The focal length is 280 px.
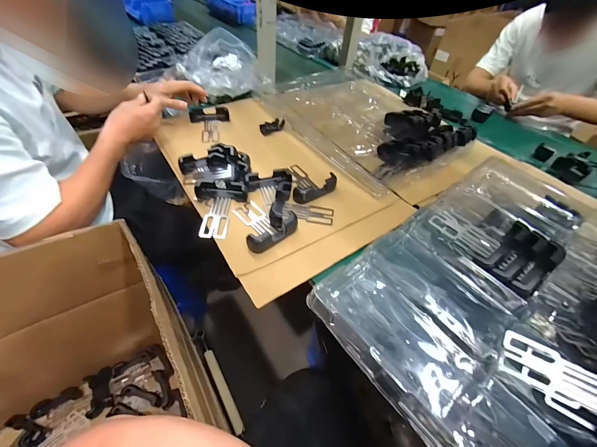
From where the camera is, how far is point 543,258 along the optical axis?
37.8 centimetres

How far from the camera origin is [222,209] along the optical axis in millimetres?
526

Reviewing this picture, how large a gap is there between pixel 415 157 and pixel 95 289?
0.715 metres

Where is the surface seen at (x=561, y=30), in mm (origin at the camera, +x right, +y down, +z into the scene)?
(945, -692, 998)

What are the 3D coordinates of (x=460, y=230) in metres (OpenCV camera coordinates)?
(0.255, 0.011, 0.439)

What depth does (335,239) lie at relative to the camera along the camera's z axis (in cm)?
49.7

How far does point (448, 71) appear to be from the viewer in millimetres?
2006

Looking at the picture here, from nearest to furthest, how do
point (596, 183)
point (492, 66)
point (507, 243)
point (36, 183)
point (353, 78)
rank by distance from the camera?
point (507, 243), point (36, 183), point (596, 183), point (353, 78), point (492, 66)

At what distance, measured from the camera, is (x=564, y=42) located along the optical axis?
100.7 centimetres

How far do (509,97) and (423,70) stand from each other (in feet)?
1.021

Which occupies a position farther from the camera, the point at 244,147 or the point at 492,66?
the point at 492,66

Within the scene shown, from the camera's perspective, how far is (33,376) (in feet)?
2.045

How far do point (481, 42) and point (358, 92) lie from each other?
145.8 cm

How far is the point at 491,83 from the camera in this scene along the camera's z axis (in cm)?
94.7

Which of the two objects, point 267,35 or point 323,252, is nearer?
point 323,252

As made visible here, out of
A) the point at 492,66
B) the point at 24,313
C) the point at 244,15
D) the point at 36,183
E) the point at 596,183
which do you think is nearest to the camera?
the point at 36,183

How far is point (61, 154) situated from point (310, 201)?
1.671ft

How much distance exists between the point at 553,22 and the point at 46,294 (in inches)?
67.24

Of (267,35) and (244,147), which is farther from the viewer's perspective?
(267,35)

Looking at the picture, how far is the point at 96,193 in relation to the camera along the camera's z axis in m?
0.512

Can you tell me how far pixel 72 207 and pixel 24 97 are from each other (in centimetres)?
20.2

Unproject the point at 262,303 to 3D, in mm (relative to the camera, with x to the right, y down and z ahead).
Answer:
(-54, 119, 415)

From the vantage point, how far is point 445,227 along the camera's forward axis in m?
0.447
